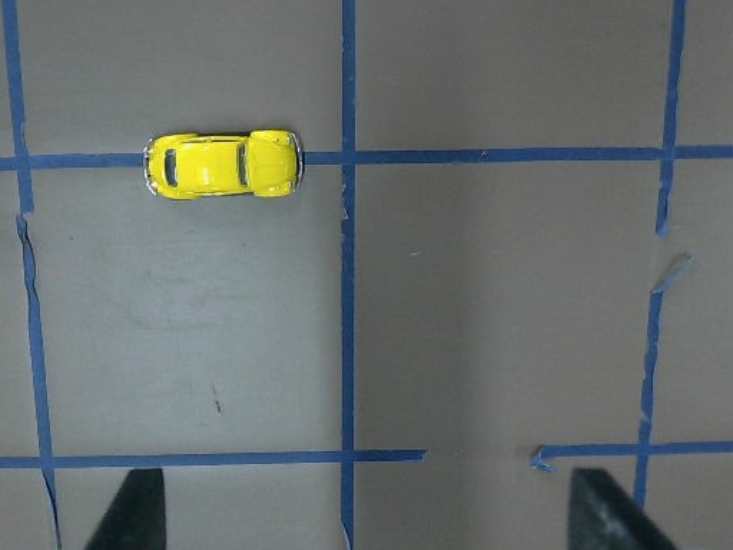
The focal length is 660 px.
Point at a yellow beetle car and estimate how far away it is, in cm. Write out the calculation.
Position in the image: (259, 163)
Edge pixels: (145, 167), (302, 162)
Apparent size = √((302 − 145)² + (167 − 162)²) = 157 px
Real size ≈ 11.3 cm
Distance from the camera = focal length × real size / apparent size = 660 × 11.3 / 157 = 47.5 cm
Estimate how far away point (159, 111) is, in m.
0.488
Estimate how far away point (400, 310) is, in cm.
51.7
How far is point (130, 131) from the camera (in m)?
0.490
